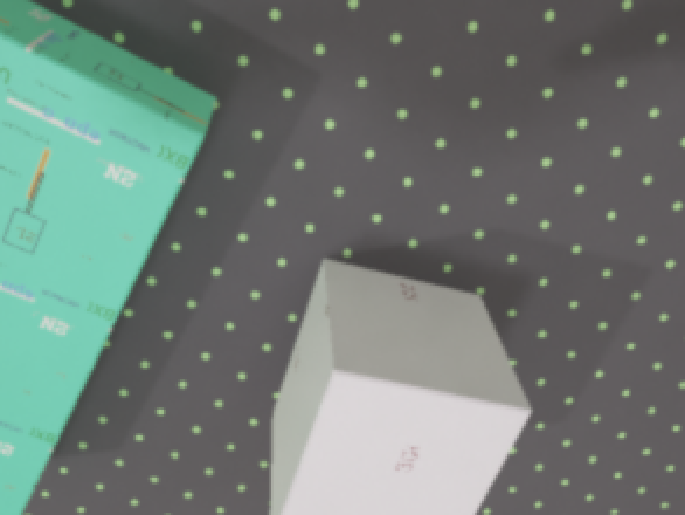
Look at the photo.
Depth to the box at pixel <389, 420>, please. 20.4 cm
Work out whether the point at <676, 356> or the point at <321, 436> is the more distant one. the point at <676, 356>
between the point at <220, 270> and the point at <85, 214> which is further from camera the point at <220, 270>
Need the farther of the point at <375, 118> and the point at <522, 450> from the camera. the point at <522, 450>
